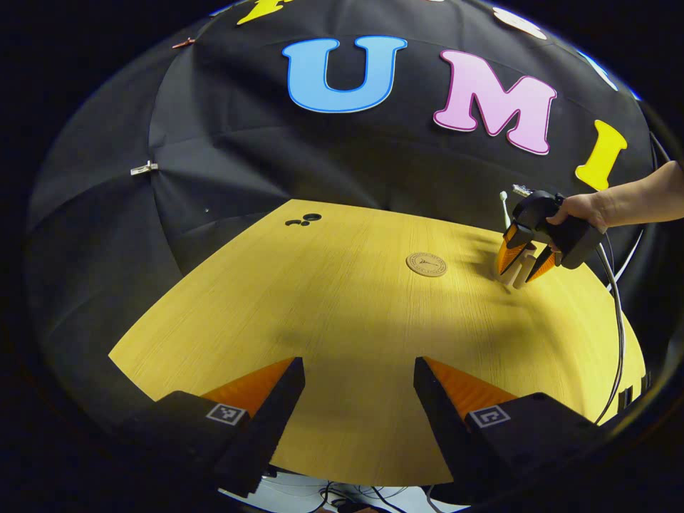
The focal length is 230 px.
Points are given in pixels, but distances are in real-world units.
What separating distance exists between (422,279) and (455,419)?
1.202ft

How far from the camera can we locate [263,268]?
0.43m

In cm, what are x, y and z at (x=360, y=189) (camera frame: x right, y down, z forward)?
(5.3, -23.6, 67.5)

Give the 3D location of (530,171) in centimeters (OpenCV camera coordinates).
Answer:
(53.5, -28.8, 44.7)

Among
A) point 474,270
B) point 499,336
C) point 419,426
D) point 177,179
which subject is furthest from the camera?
point 177,179

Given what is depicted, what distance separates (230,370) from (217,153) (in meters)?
0.68

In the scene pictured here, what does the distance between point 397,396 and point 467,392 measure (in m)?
0.16

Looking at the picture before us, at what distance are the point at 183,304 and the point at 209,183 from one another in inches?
18.78

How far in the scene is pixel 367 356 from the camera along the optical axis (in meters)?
0.27

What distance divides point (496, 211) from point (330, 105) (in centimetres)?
59.9

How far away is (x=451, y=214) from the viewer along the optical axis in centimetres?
64.8

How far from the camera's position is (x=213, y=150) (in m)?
0.56

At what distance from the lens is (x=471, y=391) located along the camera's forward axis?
89 mm

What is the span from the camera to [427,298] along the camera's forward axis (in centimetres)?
36.8

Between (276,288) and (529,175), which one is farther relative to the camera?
(529,175)

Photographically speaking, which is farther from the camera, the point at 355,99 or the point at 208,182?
the point at 208,182

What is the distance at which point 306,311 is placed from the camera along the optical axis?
33.7cm

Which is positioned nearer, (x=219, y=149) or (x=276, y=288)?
(x=276, y=288)

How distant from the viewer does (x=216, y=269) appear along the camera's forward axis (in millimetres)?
417

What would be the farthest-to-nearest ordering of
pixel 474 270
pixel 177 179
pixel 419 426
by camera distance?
pixel 177 179
pixel 474 270
pixel 419 426

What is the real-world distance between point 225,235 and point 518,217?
31.58 inches

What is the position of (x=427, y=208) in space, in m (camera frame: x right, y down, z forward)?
(0.266, -0.173, 0.663)

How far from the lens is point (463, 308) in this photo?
34.3 centimetres
